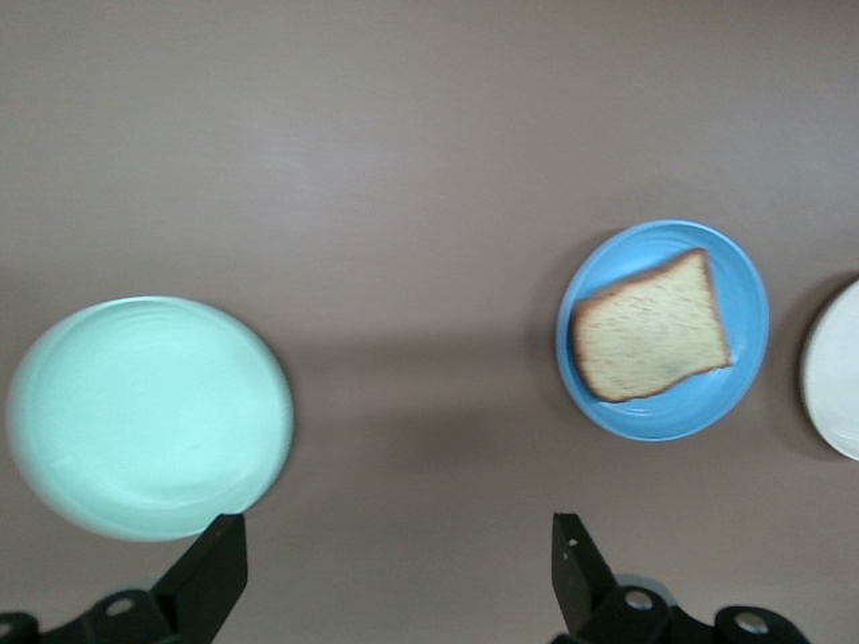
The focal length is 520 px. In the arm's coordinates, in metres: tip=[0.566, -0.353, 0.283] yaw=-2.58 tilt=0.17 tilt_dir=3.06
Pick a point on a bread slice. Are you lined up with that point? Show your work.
Bread slice: pixel (648, 332)
Spot straight below the gripper: (376, 338)
Error right in the image: about 0.236 m
Error up in the image: about -0.001 m
Image right, in the arm's axes = (cos(yaw), sin(yaw)) = (cos(-2.58), sin(-2.58)) = (-0.846, -0.533)
Image up, in the arm's axes = (-sin(yaw), cos(yaw)) = (0.533, -0.846)
Move = error right * image right + error up * image up = 0.236 * (-0.846, -0.533) + (-0.001) * (0.533, -0.846) = (-0.200, -0.125) m
New position = tip + move = (0.566, -0.353) + (-0.200, -0.125) = (0.366, -0.478) m
Distance to move = sqrt((-0.200)^2 + (-0.125)^2) = 0.236 m
Lined up (within 0.02 m)? 0.236 >= 0.02, so no
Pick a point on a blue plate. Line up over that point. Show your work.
Blue plate: pixel (702, 399)
Spot straight below the gripper: (376, 338)
Error right in the image: about 0.298 m
Error up in the image: about -0.068 m
Image right, in the arm's axes = (cos(yaw), sin(yaw)) = (cos(-2.58), sin(-2.58)) = (-0.846, -0.533)
Image up, in the arm's axes = (-sin(yaw), cos(yaw)) = (0.533, -0.846)
Move = error right * image right + error up * image up = 0.298 * (-0.846, -0.533) + (-0.068) * (0.533, -0.846) = (-0.288, -0.101) m
New position = tip + move = (0.566, -0.353) + (-0.288, -0.101) = (0.278, -0.454) m
Distance to move = sqrt((-0.288)^2 + (-0.101)^2) = 0.305 m
Lined up before the move (within 0.02 m)? 0.305 >= 0.02, so no
